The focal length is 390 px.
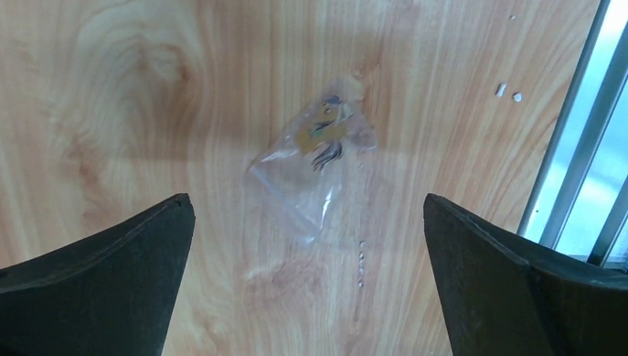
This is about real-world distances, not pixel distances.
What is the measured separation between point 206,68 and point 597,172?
0.18 meters

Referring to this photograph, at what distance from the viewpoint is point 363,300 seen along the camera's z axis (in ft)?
0.69

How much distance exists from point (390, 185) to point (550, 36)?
8.7 cm

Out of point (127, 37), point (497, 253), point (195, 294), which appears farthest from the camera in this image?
point (195, 294)

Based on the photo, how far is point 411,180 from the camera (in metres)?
0.18

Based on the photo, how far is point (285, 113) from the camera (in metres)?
0.16

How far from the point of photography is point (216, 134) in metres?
0.16

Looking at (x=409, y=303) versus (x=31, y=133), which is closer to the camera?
(x=31, y=133)

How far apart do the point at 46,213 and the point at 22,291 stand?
0.447 feet

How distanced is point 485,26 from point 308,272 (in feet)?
0.45

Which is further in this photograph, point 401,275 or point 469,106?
point 401,275

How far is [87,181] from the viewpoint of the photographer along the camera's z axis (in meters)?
0.17

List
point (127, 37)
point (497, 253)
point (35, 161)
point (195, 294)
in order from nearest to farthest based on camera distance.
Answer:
point (497, 253), point (127, 37), point (35, 161), point (195, 294)

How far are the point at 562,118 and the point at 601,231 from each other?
0.227 ft

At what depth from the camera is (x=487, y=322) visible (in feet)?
0.33

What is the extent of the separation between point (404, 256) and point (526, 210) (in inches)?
2.44

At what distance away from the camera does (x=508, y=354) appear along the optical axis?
3.53 inches

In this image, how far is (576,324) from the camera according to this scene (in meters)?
0.07

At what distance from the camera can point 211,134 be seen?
16.3cm

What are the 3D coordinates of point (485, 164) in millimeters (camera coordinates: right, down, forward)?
(77, -6, 176)

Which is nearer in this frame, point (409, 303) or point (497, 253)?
point (497, 253)

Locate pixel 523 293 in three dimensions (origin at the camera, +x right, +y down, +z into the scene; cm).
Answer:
(4.4, 2.4, 8.3)

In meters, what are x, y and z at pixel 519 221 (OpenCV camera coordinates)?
(0.099, 0.021, 0.191)
